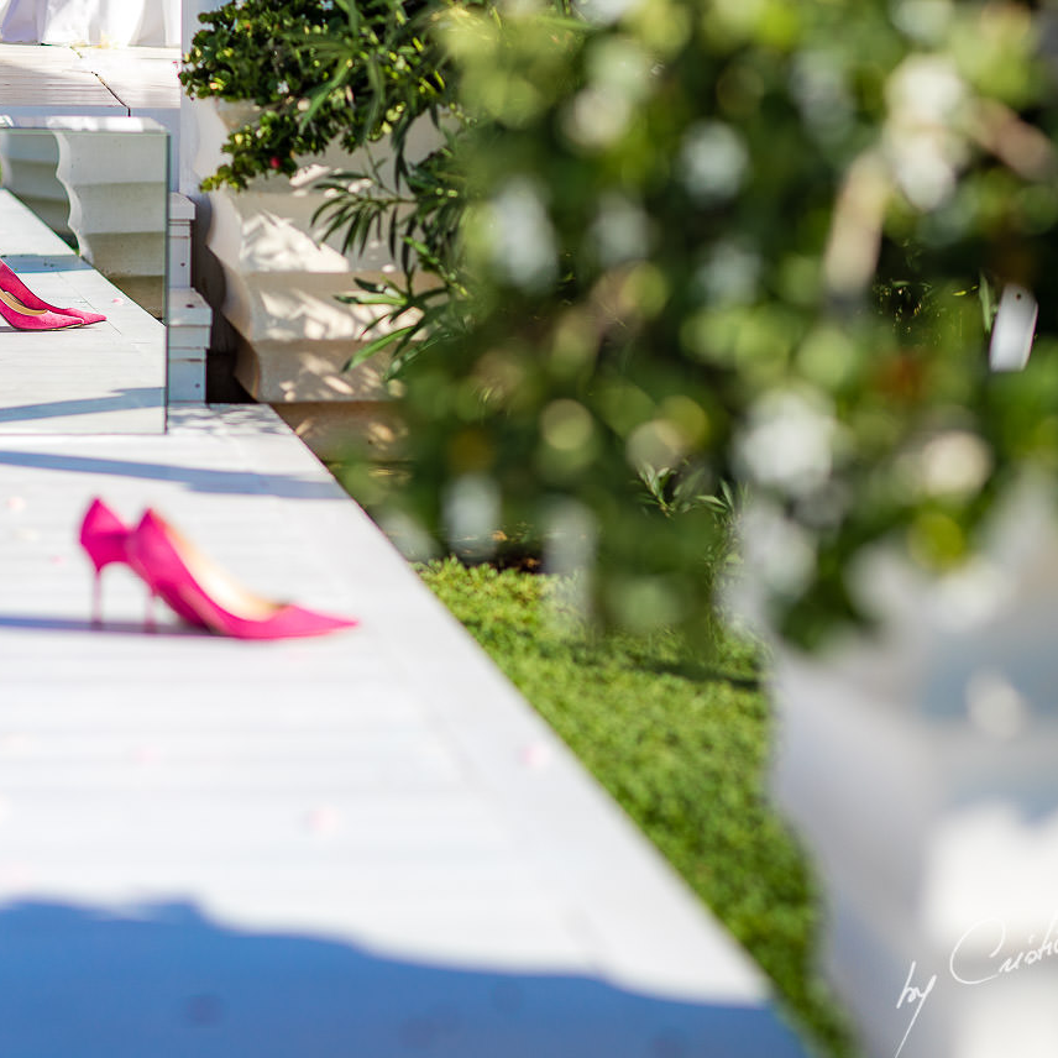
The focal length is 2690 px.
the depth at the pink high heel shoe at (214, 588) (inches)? around 94.9 in
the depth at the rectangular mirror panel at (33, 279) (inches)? around 131.2 in
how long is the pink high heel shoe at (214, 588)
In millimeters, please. around 212 mm
